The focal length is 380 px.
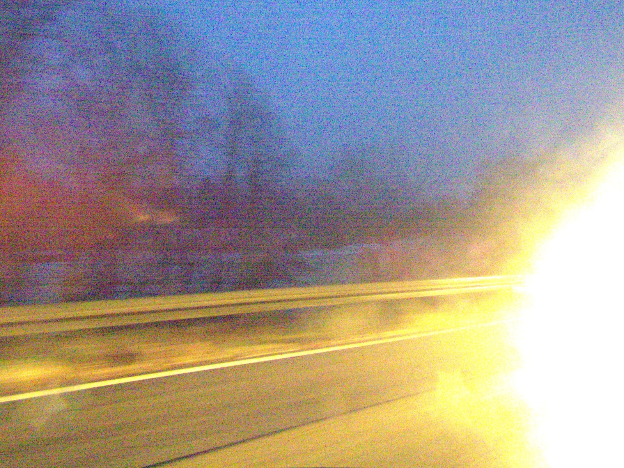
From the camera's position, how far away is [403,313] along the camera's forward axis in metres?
7.57

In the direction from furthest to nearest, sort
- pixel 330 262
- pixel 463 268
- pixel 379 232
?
pixel 330 262
pixel 379 232
pixel 463 268

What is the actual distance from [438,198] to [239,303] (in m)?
51.2

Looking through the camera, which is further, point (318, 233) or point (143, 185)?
point (318, 233)

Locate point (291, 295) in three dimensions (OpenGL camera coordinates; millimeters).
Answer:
(-299, -866, -5623)

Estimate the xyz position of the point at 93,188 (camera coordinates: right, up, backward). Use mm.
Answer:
(-14643, 2899, -26312)

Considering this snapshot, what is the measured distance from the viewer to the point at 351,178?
32146mm

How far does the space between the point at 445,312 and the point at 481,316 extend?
735 mm

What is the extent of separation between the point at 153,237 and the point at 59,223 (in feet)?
17.7

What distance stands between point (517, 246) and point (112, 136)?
43.9 meters

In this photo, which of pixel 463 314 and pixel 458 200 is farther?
pixel 458 200

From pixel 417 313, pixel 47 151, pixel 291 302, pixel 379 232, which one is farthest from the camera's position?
pixel 379 232

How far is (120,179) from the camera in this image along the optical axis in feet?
77.8

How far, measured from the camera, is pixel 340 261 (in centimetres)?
4031

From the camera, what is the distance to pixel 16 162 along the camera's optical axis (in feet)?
60.8

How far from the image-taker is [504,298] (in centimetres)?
948

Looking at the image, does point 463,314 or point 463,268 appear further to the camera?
point 463,268

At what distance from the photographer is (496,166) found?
49777 mm

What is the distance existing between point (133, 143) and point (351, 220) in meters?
16.2

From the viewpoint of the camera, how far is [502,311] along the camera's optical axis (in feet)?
26.2

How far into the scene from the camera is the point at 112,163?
24241 millimetres

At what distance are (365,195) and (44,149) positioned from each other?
21.3 m

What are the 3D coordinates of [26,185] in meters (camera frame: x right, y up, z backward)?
(-15.06, 2.43, -20.79)
